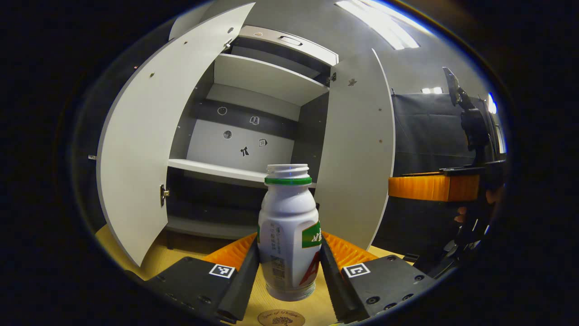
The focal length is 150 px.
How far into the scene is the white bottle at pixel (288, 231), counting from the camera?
9.2 cm
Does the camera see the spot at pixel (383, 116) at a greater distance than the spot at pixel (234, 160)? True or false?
false
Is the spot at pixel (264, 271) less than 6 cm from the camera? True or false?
false
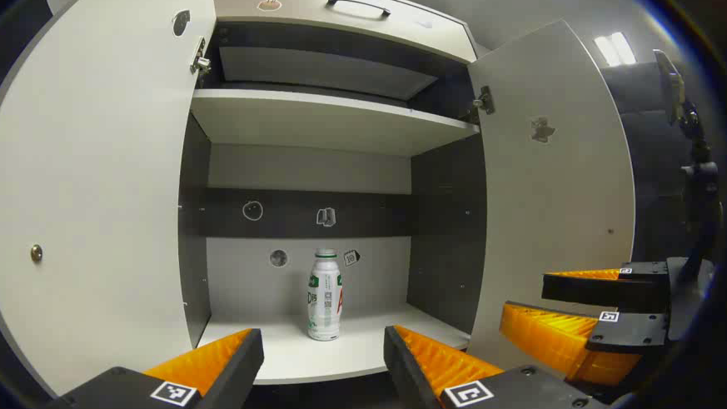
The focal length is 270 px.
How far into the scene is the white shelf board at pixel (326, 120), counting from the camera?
41.4 cm
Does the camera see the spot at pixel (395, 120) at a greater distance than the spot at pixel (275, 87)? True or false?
false
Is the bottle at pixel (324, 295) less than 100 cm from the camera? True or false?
true
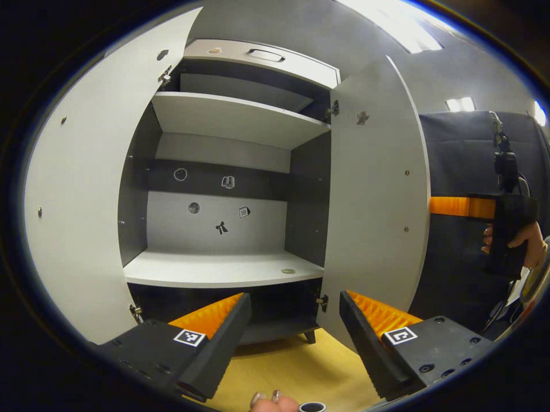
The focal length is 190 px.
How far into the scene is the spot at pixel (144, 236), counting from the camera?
45.0 cm
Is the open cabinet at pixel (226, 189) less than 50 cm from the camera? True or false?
false
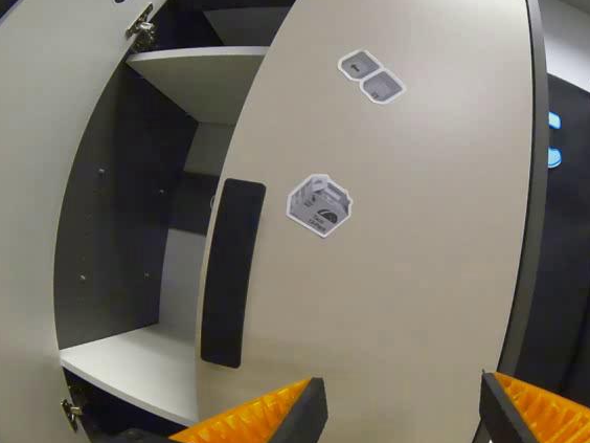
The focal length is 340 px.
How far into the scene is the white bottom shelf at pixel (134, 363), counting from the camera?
39.0 cm
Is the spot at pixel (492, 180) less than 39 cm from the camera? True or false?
true
